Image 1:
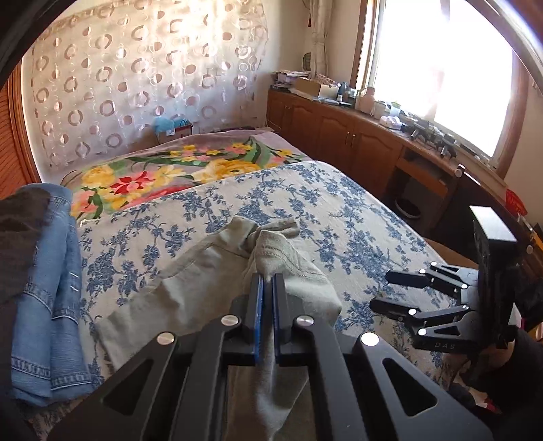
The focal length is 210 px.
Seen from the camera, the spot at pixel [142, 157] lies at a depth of 963 millimeters.
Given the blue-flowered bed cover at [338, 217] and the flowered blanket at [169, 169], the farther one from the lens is the flowered blanket.
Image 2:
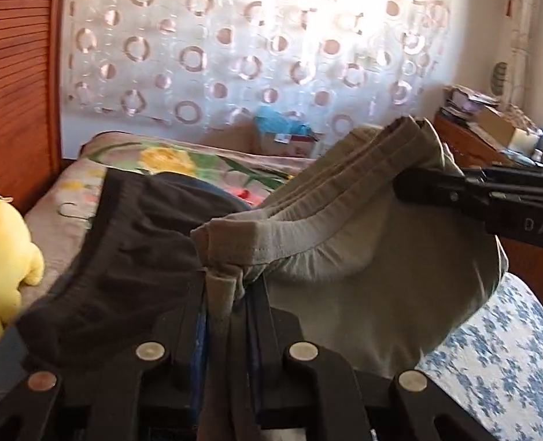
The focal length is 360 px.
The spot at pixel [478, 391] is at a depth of 298 millimeters.
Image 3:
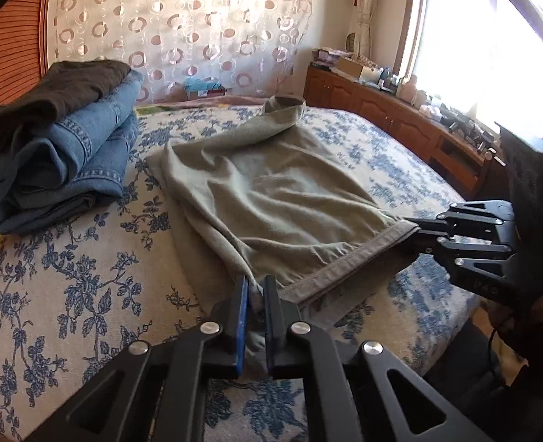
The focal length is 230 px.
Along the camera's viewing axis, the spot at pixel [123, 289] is 132 millimeters out.
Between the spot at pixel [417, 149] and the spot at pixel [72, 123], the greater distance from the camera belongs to the spot at pixel [417, 149].
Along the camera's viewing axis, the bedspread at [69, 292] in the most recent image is 116 millimeters out.
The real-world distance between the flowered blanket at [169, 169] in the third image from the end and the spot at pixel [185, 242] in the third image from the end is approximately 816 millimeters.
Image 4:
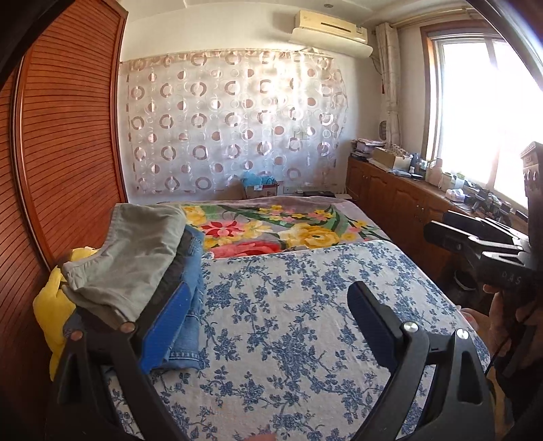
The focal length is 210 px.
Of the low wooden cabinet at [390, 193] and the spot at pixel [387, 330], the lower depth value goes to the spot at pixel [387, 330].
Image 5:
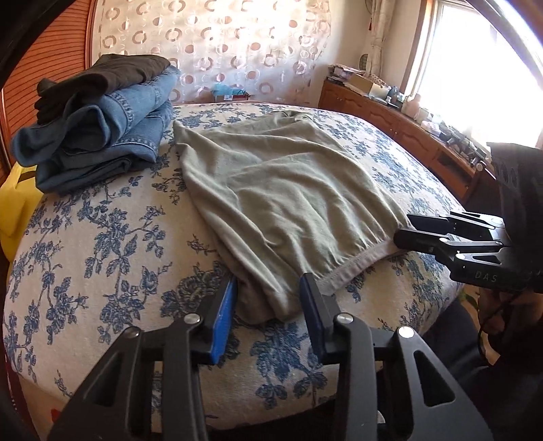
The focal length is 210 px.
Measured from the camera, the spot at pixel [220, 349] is 69 millimeters away.
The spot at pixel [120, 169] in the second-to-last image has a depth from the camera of 959 millimeters.
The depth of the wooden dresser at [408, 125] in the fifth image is 1129 millimeters.
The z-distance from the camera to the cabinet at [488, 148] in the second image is 1650 millimeters.
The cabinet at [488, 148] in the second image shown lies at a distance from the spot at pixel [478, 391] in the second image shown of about 1752 millimeters.
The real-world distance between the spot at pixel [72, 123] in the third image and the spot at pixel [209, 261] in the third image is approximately 161 millimeters.
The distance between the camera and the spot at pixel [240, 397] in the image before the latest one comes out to 194 millimeters.
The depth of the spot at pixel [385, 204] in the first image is 1333 millimeters.
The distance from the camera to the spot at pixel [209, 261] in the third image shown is 156 millimeters.
